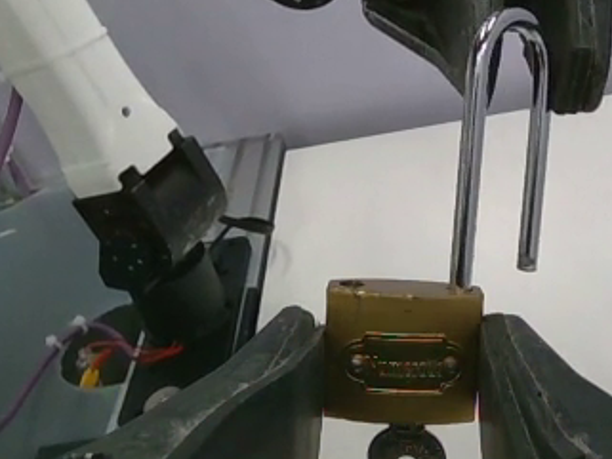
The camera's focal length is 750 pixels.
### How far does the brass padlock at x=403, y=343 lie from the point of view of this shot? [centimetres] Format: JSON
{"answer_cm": 13.7}

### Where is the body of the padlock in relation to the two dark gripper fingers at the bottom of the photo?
Between them

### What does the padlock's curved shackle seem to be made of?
It seems to be made of shiny, polished metal.

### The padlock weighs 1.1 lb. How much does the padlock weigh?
1.1 lb

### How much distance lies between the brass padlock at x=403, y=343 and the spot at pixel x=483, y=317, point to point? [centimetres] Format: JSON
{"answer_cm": 1.6}

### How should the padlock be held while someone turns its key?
Grip the body firmly by its sides so it doesn't twist, and keep clear of the key and shackle.

